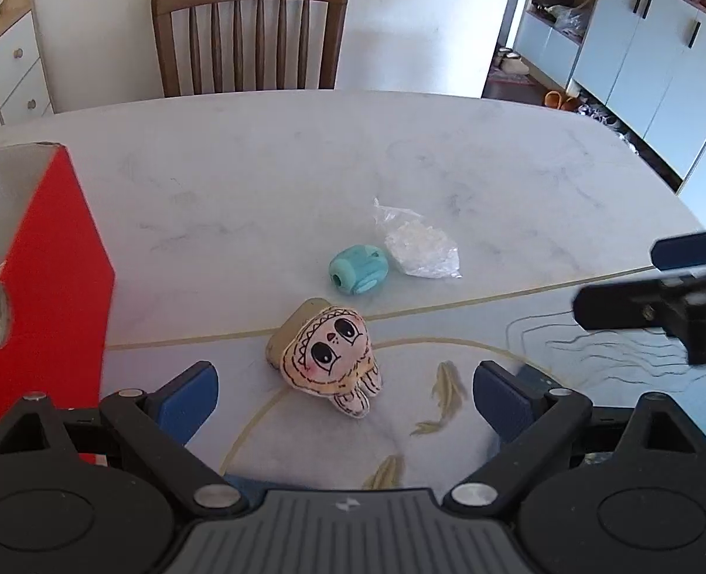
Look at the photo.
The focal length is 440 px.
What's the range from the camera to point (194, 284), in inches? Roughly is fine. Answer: ~11 inches
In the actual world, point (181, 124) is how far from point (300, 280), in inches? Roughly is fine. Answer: ~9 inches
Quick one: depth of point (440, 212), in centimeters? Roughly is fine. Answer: ~35 centimeters
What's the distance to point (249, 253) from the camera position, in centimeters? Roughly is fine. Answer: ~30 centimeters
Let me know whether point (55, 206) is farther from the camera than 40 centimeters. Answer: no
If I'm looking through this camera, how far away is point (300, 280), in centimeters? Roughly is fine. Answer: ~29 centimeters
